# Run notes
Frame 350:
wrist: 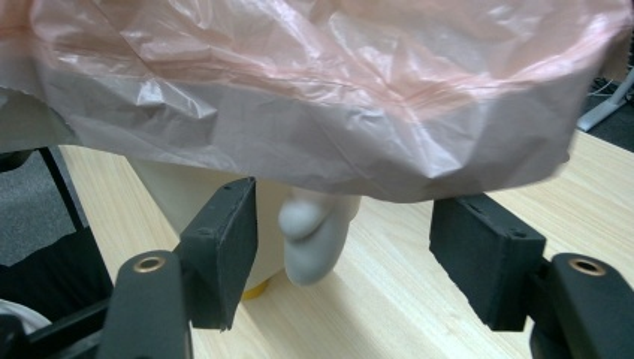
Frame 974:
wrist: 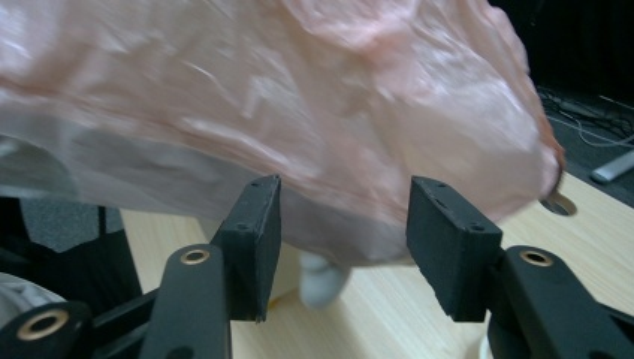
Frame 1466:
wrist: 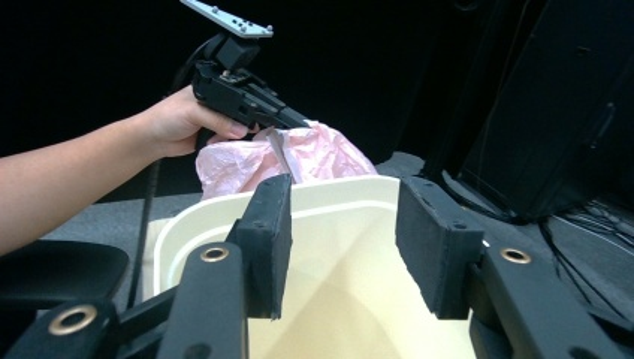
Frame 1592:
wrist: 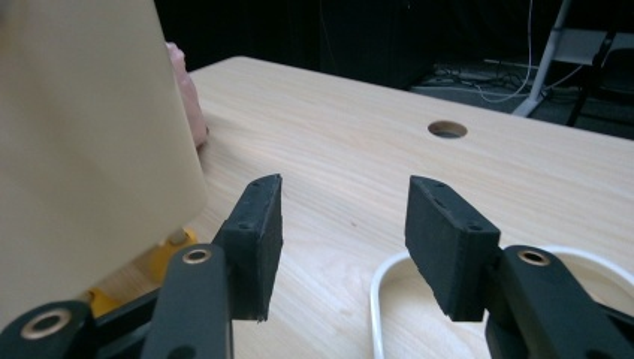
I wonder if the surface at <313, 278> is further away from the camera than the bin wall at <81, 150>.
yes

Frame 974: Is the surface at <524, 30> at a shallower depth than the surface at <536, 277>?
no

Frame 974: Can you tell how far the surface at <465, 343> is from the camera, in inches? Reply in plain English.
The depth at the surface at <465, 343> is 12.1 inches.

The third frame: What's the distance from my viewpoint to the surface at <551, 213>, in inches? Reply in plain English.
The surface at <551, 213> sits 69.1 inches from the camera.

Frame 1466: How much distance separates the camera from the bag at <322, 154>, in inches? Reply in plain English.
Judging by eye, the bag at <322, 154> is 13.4 inches from the camera.

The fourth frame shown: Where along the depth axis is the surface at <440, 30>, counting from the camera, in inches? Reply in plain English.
The image puts the surface at <440, 30> at a depth of 81.1 inches.

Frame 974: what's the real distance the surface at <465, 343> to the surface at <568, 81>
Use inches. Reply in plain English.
Measured point to point, the surface at <465, 343> and the surface at <568, 81> are 90.7 inches apart.

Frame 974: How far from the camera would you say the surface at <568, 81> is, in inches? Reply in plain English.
The distance from the camera to the surface at <568, 81> is 77.6 inches.

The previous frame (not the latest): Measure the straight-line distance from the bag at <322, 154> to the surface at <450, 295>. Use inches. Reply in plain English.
The actual distance between the bag at <322, 154> and the surface at <450, 295> is close to 10.6 inches.

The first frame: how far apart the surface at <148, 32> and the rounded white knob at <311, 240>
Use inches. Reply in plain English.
The surface at <148, 32> and the rounded white knob at <311, 240> are 3.2 inches apart.

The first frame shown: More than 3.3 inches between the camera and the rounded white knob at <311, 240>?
yes

